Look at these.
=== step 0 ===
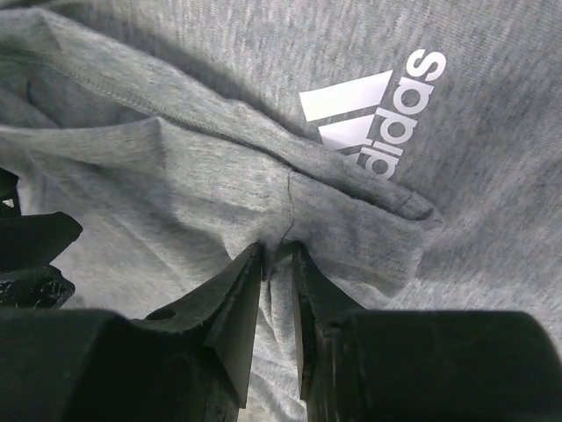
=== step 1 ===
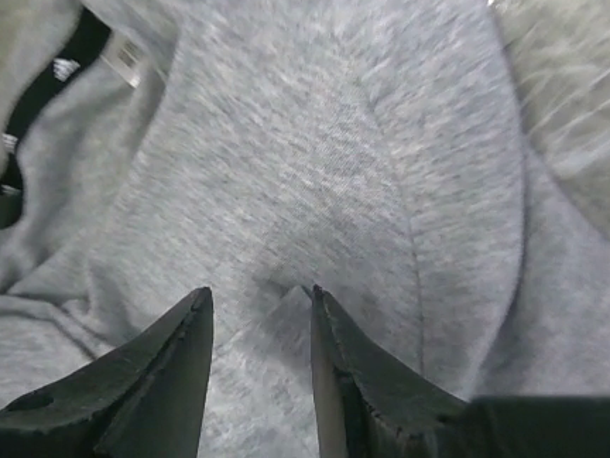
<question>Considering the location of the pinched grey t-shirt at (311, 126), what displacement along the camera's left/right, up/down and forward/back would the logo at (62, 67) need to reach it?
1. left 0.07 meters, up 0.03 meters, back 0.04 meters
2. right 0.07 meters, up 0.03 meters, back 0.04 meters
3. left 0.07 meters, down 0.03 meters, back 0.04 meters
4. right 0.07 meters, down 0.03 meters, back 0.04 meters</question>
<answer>4</answer>
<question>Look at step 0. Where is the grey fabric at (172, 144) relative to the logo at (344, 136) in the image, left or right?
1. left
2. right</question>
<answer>1</answer>
